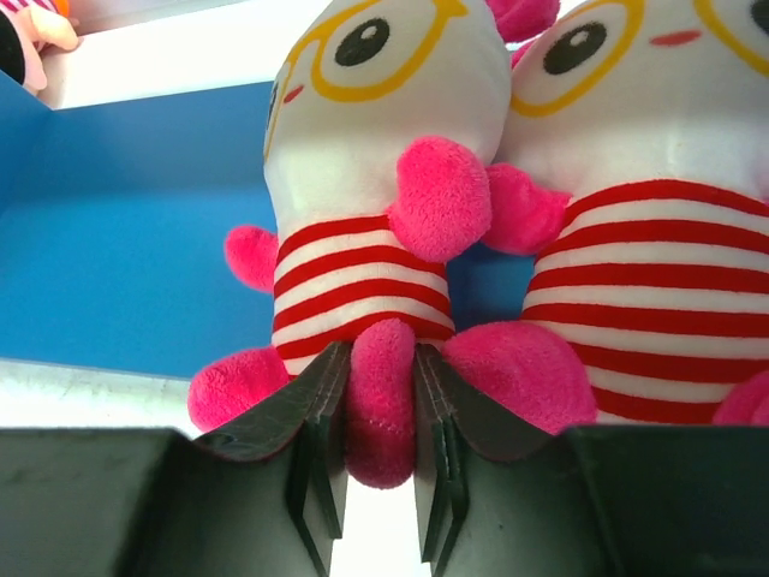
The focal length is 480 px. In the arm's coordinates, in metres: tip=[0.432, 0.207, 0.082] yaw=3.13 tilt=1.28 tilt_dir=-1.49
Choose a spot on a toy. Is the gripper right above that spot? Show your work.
Toy: pixel (388, 108)
Where the gripper would land: (372, 346)
Gap right in the image: about 0.012 m
Gap up in the image: about 0.073 m
Image right, in the arm's axes = (cos(yaw), sin(yaw)) = (cos(3.13), sin(3.13)) = (-1.000, 0.012)
Image up, in the arm's axes = (-sin(yaw), cos(yaw)) = (-0.012, -1.000)
Move = gap right * image right + gap up * image up = 0.012 * (-1.000, 0.012) + 0.073 * (-0.012, -1.000) = (-0.013, -0.073) m
Goal = tip + move = (0.432, 0.207) + (-0.013, -0.073) = (0.419, 0.134) m
Length of the move = sqrt((-0.013)^2 + (-0.073)^2) = 0.074 m
Lined up (within 0.02 m)? 0.074 >= 0.02, so no
